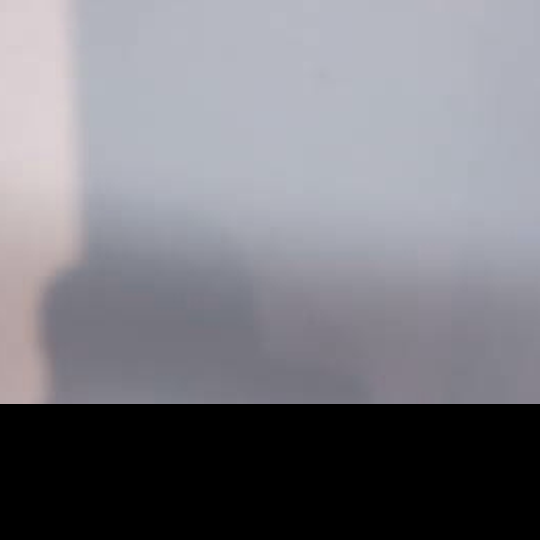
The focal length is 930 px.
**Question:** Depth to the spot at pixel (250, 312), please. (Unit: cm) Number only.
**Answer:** 9.6

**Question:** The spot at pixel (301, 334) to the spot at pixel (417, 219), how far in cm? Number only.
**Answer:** 1.7

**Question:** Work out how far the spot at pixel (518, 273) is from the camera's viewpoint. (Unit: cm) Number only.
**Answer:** 9.1

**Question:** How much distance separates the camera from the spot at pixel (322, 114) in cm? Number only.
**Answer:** 9.0

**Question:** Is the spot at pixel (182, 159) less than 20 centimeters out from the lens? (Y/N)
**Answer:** Y

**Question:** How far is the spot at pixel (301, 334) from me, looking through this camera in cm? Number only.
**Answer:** 9.6

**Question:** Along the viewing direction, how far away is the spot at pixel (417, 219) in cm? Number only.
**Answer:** 9.1

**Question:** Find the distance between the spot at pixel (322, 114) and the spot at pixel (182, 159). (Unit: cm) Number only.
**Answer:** 1.5

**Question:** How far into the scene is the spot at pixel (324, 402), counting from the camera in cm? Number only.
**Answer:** 9.7

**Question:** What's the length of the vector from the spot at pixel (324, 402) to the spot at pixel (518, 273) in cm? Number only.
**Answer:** 2.4

